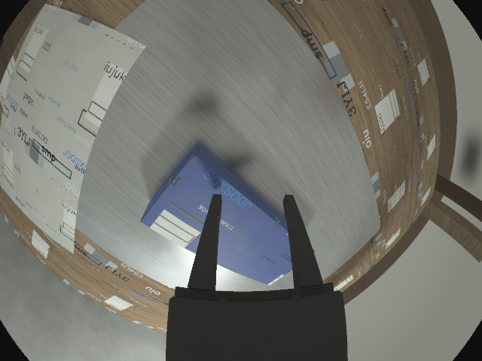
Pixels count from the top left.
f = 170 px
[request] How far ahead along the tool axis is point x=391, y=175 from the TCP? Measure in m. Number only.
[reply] 0.084
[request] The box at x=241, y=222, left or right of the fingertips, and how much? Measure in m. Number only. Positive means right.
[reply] -0.008
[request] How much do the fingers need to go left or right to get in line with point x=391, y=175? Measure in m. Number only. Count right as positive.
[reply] +0.256
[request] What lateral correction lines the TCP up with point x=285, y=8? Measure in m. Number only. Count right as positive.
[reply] +0.034
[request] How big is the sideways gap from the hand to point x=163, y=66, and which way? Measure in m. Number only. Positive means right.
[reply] -0.072
